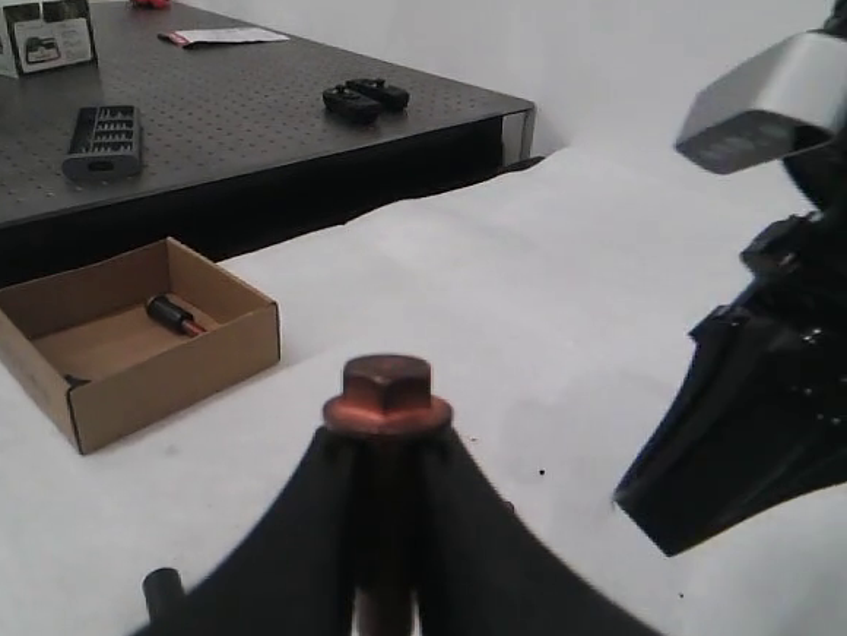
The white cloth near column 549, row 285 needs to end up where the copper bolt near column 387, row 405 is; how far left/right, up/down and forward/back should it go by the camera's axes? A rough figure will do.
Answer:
15 cm to the left / 2 cm down / 53 cm back.
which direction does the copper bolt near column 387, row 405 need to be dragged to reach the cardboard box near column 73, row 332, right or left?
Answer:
Left.
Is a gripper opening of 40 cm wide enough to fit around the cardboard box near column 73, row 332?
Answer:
Yes.
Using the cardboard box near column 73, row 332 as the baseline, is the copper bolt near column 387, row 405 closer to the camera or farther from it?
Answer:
Closer.
